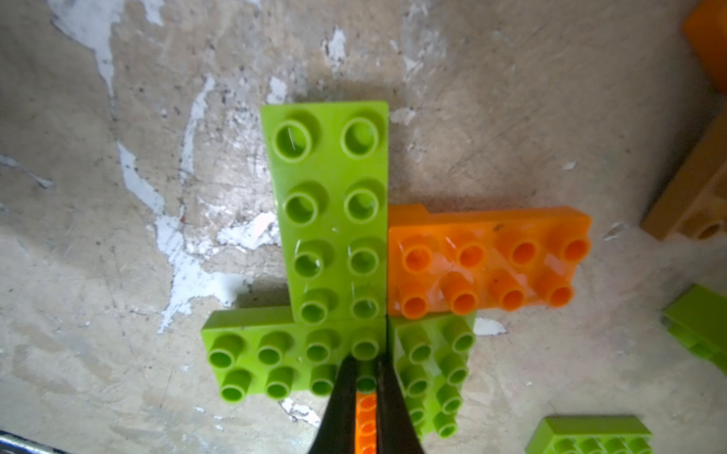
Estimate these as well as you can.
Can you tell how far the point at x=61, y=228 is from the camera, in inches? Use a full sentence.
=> The point at x=61, y=228 appears at a camera distance of 3.5 inches.
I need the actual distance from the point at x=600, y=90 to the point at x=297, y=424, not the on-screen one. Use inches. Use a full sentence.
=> The segment joining the point at x=600, y=90 and the point at x=297, y=424 has a length of 7.4 inches.
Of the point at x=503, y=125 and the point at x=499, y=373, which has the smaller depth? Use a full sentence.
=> Between the point at x=503, y=125 and the point at x=499, y=373, the one more in the foreground is the point at x=503, y=125.
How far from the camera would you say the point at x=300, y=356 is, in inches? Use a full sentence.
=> The point at x=300, y=356 is at a depth of 3.6 inches.
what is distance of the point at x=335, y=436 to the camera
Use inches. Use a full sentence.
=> The point at x=335, y=436 is at a depth of 2.4 inches.
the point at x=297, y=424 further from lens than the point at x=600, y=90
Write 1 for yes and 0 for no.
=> 1
